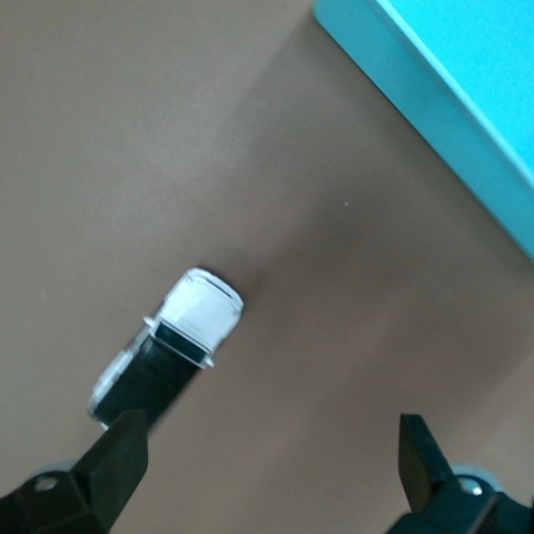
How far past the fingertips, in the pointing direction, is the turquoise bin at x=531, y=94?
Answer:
20.5 centimetres
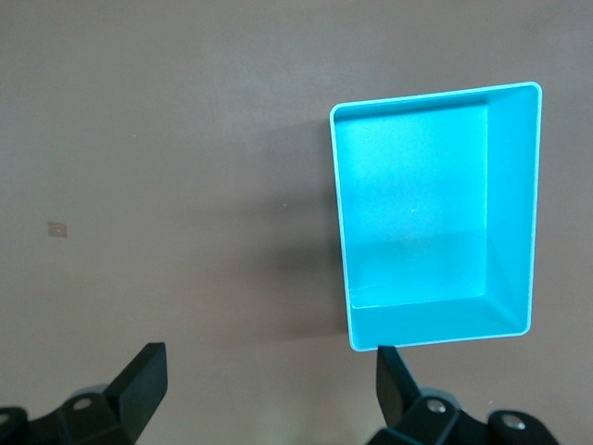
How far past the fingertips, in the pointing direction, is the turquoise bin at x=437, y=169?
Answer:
36.7 centimetres
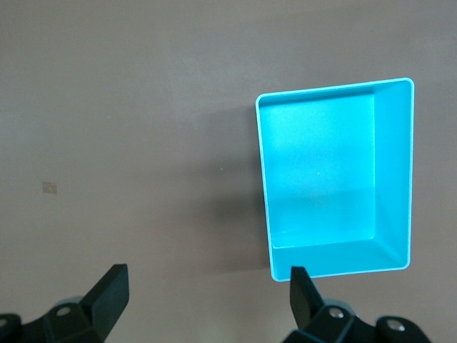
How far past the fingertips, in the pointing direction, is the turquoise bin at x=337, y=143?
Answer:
37.5 centimetres
